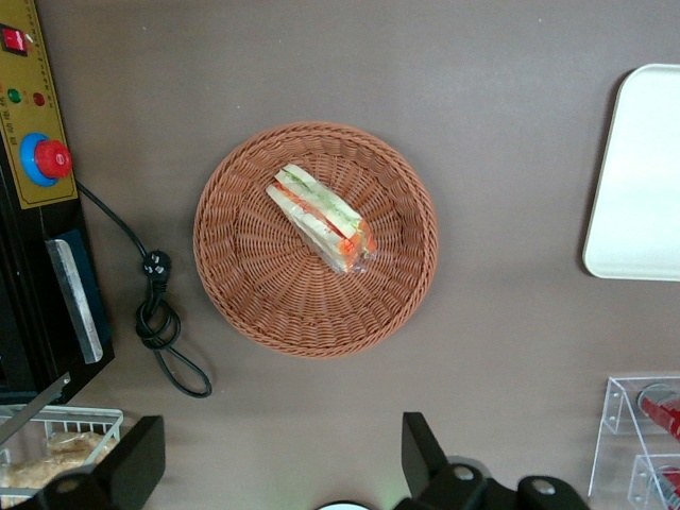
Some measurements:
Prompt: Looking at the picture, what's the actual width of the basket in cm? Roughly is fine. Digits only.
Response: 29

Prompt: Let me know the depth of the tray. Report lengths in cm. Roughly is fine. Digits only.
Response: 53

